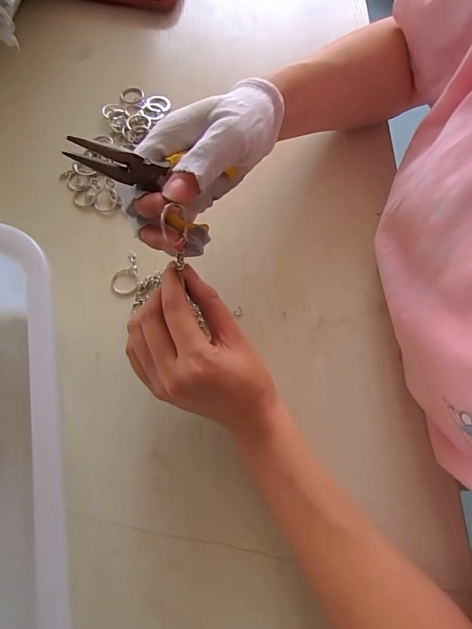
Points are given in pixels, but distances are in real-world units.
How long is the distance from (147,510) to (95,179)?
302 mm

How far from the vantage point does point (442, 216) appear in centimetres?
22.8

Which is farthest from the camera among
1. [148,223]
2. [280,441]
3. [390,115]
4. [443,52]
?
[390,115]

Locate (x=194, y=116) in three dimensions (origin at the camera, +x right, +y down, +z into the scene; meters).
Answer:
(-0.025, -0.120, 0.212)

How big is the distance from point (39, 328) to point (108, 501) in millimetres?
145

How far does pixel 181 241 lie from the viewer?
0.213 metres

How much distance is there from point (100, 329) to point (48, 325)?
40mm

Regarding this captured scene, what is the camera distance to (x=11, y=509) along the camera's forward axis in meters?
0.264

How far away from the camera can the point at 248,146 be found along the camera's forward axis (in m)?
0.217

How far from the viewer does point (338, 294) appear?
32.3 centimetres

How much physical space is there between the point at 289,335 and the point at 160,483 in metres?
0.159

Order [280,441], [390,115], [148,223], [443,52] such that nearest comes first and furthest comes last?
1. [148,223]
2. [280,441]
3. [443,52]
4. [390,115]

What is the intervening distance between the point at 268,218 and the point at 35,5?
0.393m

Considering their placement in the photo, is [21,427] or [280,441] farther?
[21,427]

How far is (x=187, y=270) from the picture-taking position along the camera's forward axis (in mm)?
236

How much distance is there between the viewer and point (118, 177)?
18.9cm

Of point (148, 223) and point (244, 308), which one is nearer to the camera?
point (148, 223)

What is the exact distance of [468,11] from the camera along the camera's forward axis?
243mm

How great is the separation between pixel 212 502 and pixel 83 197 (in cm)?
30.0

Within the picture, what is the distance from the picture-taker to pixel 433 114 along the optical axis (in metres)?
0.277

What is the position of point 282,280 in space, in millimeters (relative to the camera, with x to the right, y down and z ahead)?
(43, -31, 322)

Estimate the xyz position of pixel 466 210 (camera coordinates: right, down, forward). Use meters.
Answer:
(0.139, -0.062, 0.210)

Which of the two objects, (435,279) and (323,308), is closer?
(435,279)
